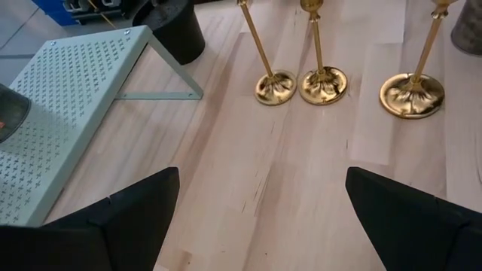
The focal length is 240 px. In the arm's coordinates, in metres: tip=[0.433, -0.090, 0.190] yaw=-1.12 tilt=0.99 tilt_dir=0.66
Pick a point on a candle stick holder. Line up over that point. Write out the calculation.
Candle stick holder: pixel (275, 89)
Going straight down, the gripper lands at: (307, 252)
Error right in the image ~ -0.013 m
Error up in the image ~ 0.223 m
Image right, in the arm's axes = (cos(yaw), sin(yaw)) = (cos(-1.12), sin(-1.12)) = (0.436, -0.900)
Image up, in the arm's axes = (-sin(yaw), cos(yaw)) = (0.900, 0.436)
Move = error right * image right + error up * image up = -0.013 * (0.436, -0.900) + 0.223 * (0.900, 0.436) = (0.195, 0.109) m
New position = tip + move = (0.433, -0.090) + (0.195, 0.109) = (0.628, 0.019) m
Length of the move = sqrt(0.195**2 + 0.109**2) = 0.223 m
Lined up to begin with (within 0.02 m)? 0.223 >= 0.02, so no
